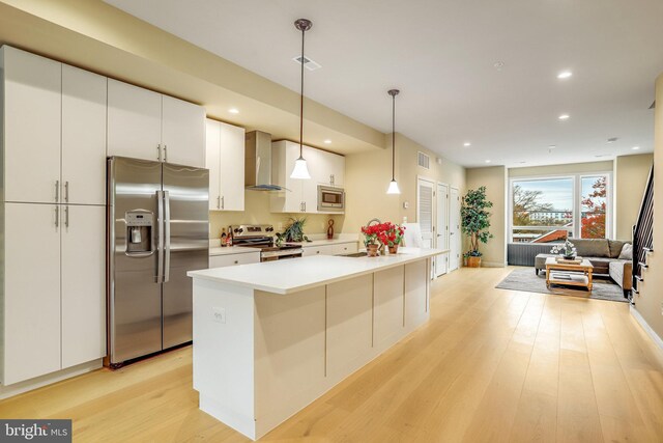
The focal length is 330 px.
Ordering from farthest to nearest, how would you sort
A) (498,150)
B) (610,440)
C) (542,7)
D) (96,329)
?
(498,150)
(96,329)
(542,7)
(610,440)

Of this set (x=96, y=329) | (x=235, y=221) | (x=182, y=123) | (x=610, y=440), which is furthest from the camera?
(x=235, y=221)

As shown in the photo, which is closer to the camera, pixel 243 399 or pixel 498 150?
pixel 243 399

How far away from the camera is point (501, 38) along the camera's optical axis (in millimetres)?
2697

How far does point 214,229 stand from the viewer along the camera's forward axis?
4379 mm

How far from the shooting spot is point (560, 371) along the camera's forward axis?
2.77 metres

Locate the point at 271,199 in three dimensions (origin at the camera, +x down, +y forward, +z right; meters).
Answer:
(-0.34, 5.14, -0.92)

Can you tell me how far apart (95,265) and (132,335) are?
67 cm

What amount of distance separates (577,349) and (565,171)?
680 centimetres

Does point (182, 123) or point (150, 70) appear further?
point (182, 123)

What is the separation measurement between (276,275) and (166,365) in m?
1.57

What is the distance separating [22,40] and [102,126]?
0.69 metres

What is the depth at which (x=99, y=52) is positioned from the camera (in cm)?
241

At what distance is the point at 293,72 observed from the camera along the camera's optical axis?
130 inches

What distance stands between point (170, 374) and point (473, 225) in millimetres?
7946

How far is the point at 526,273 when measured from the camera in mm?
7738

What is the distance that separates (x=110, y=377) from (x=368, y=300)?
2.18 metres

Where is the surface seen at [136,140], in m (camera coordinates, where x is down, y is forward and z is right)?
(-0.72, 2.95, -1.73)

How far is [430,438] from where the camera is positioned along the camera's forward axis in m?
1.93

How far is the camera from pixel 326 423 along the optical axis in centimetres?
206

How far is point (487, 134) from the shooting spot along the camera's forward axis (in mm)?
5668

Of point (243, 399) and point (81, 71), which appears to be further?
point (81, 71)

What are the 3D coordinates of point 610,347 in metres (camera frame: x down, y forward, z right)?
(1.25, 3.32, 2.78)
